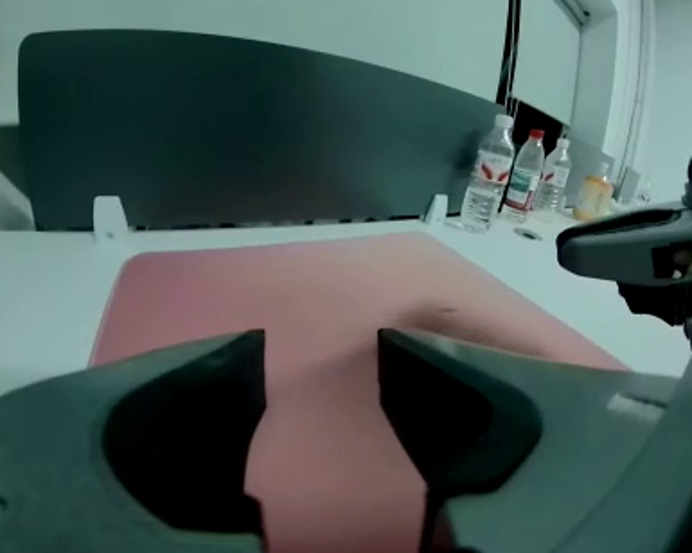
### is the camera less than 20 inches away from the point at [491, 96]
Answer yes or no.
no

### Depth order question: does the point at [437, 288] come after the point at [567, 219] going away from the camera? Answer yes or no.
no

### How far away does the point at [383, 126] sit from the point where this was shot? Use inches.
approximately 13.9 inches

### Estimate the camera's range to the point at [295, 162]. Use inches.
approximately 13.0 inches

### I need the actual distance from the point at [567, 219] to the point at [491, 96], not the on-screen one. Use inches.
approximately 17.9 inches

